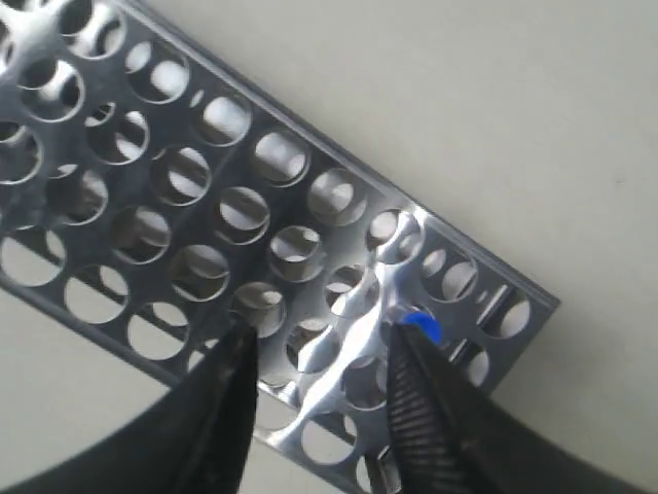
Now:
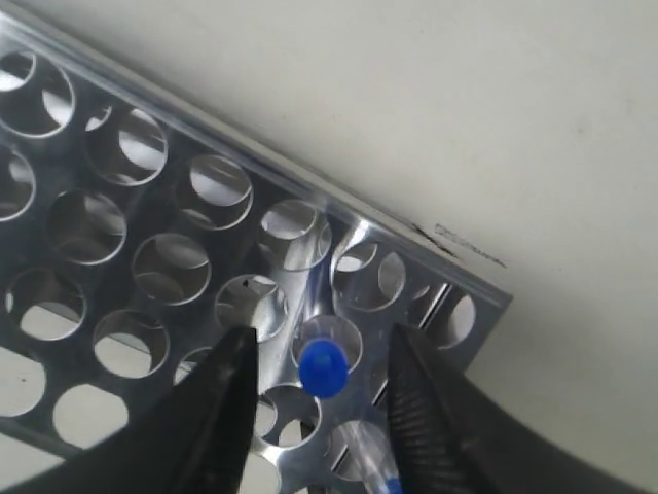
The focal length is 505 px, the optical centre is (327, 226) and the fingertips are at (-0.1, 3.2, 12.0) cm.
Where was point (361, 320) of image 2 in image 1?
[435, 308]
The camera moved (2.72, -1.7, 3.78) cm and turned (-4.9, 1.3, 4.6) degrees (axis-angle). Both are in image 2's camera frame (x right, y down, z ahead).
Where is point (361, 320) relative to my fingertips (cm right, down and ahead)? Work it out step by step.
Same point in image 1: (435, 308)
Lens distortion: small
With the camera's turn undone = (435, 308) rotated by (4.9, -1.3, -4.6) degrees = (427, 256)
Disparity in x = 427 - 361 = 66 px
Pixels from centre = 427 - 327 = 100 px
Depth = (focal length × move right - pixels from centre × move ahead) / disparity = (505 × 2.72 - 100 × 3.78) / 66 = (1373.6 - 378) / 66 = 995.6 / 66 = 15.1 cm
Right of the camera = (x - centre x) × depth / focal length = (361 - 327) × 15.1 / 505 = 1.0 cm
Down from the camera = (y - centre y) × depth / focal length = (320 - 226) × 15.1 / 505 = 2.8 cm
From the fingertips = (right, down, depth) - fingertips = (1.0, 2.8, 15.1) - (-0.1, 3.2, 12.0) = (1.1, -0.4, 3.1) cm
Between the fingers? no
